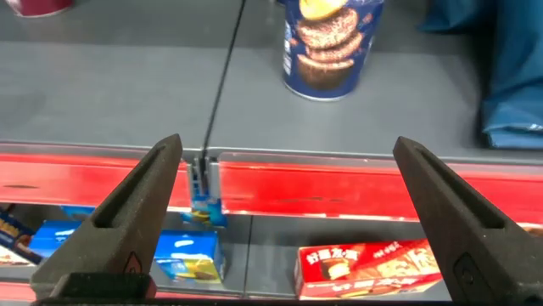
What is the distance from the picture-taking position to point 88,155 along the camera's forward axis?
19.9 cm

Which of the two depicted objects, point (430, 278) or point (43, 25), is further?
point (430, 278)

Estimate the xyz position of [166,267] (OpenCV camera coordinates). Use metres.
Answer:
(-0.170, 0.188, 0.452)

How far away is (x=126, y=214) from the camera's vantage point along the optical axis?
81 mm

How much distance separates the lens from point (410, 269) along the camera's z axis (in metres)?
0.472

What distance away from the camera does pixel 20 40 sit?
0.286 meters

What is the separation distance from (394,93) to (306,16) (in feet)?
0.350

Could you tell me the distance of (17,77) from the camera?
248mm

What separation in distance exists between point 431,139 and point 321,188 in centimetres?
9.5

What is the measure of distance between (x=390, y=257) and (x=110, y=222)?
1.667 ft

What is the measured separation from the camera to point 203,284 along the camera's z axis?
0.526m

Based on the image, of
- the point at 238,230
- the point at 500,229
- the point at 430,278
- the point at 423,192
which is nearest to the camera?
the point at 500,229

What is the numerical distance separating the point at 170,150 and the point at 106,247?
4.8 cm

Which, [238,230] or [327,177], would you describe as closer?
[327,177]

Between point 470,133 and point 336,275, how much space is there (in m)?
0.342

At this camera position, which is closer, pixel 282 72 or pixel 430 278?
pixel 282 72

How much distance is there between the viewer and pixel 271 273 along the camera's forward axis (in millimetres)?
561

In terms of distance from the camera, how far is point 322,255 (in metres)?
0.495

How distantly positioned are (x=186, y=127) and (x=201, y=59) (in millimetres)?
88

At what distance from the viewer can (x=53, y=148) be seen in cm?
19.7

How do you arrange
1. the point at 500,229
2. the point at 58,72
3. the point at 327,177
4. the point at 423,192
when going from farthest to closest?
the point at 58,72, the point at 327,177, the point at 423,192, the point at 500,229

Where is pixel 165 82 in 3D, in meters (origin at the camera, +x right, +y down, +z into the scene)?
(-0.093, -0.061, 0.244)

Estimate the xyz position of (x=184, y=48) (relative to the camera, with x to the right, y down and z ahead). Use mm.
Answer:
(-86, -105, 278)
